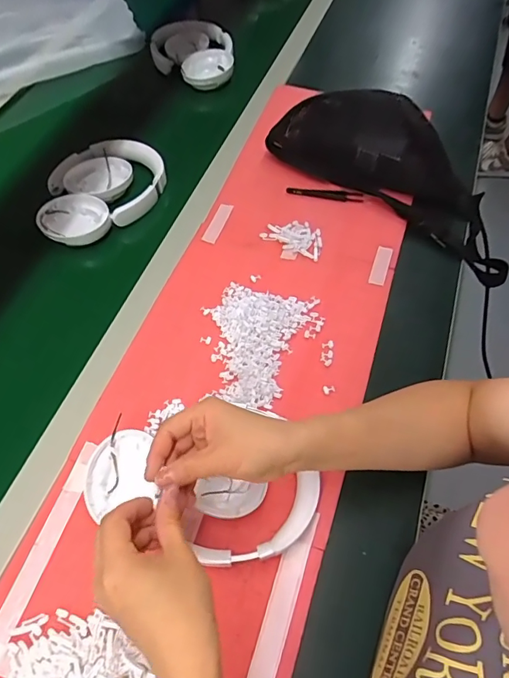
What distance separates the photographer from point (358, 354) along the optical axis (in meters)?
0.527

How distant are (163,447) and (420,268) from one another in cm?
43.1

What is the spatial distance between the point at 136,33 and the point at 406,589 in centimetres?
109.5

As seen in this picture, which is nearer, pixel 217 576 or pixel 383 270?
pixel 217 576

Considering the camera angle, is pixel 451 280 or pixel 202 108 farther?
pixel 202 108

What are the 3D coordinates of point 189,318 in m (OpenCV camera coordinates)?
(-0.078, -0.024, 0.553)

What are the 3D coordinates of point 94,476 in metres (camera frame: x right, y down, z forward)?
(-0.153, 0.132, 0.433)

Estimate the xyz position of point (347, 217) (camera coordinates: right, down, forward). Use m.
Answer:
(0.131, -0.169, 0.650)

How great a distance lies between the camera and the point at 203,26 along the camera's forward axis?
974 mm

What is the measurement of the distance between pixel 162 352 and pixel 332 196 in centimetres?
34.8

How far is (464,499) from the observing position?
0.562m

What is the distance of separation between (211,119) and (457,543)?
910 millimetres

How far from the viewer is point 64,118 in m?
0.923

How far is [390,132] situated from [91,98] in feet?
1.986

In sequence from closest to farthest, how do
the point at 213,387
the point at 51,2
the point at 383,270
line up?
the point at 213,387
the point at 383,270
the point at 51,2

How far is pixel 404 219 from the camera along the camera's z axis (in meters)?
0.647

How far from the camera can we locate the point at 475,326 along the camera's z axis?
2.133ft

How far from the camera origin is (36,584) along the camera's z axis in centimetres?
39.8

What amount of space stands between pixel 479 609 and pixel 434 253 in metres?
0.477

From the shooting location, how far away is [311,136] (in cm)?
67.3

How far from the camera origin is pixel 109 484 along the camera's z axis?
0.439m

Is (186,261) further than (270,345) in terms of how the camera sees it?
Yes

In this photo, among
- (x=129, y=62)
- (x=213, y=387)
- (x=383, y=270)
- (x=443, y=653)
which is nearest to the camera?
(x=443, y=653)
